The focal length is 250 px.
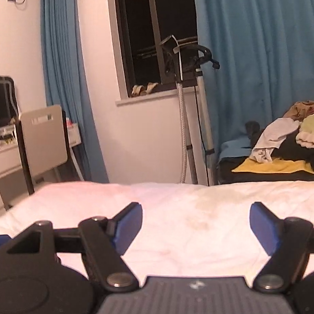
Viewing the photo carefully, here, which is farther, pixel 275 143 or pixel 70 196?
pixel 275 143

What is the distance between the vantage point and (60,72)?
6.127ft

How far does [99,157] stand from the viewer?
2.00 m

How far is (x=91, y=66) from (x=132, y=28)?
1.414ft

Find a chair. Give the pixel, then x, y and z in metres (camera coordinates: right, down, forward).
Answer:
(42, 138), at (-0.622, -0.093, 1.263)

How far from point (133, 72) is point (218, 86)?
734 millimetres

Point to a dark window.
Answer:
(153, 12)

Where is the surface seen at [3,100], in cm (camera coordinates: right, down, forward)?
(-116.2, -39.6, 160.3)

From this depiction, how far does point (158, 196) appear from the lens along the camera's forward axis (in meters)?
0.60

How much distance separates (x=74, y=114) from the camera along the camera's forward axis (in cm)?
191.9

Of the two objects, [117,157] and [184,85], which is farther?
[117,157]

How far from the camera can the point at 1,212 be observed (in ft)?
4.07

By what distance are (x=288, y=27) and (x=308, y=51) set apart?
182 mm

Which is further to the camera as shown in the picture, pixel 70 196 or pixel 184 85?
pixel 184 85

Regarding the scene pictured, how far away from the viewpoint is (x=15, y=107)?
1.70 metres

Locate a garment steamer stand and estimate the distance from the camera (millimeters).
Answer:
(204, 111), 1229 millimeters

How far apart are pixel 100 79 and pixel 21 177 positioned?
92.4 centimetres

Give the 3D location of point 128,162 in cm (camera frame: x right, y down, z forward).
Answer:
(-22.3, 4.3, 195.0)

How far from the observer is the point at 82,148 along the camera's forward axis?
1960 millimetres

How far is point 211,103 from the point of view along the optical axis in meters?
1.41
